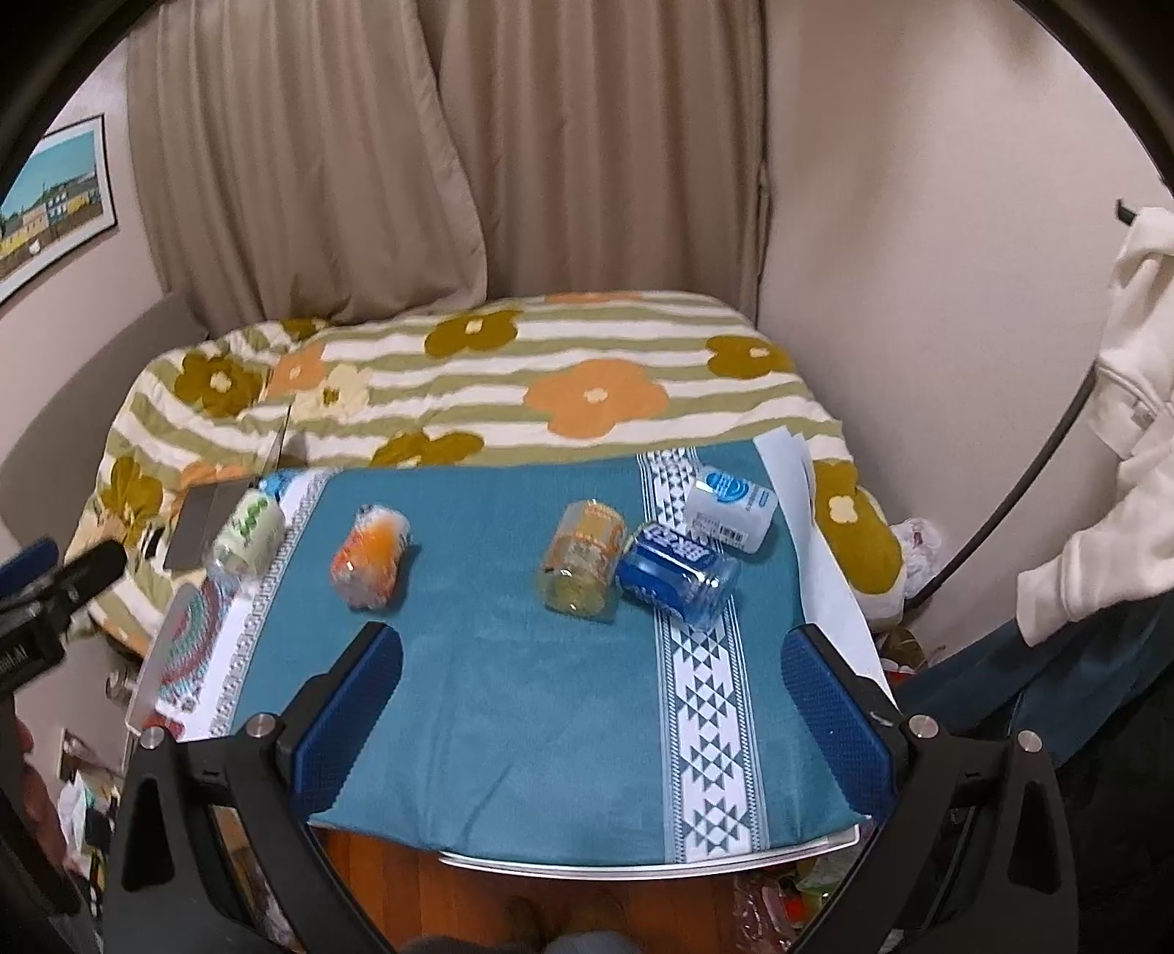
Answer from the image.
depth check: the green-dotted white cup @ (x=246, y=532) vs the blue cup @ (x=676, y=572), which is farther green-dotted white cup
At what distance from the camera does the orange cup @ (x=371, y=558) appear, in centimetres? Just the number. 35.9
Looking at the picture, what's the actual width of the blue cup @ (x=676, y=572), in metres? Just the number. 0.086
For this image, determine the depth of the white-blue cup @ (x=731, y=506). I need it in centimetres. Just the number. 37.8
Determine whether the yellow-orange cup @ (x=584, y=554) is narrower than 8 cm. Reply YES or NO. YES
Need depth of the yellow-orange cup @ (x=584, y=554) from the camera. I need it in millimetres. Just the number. 347
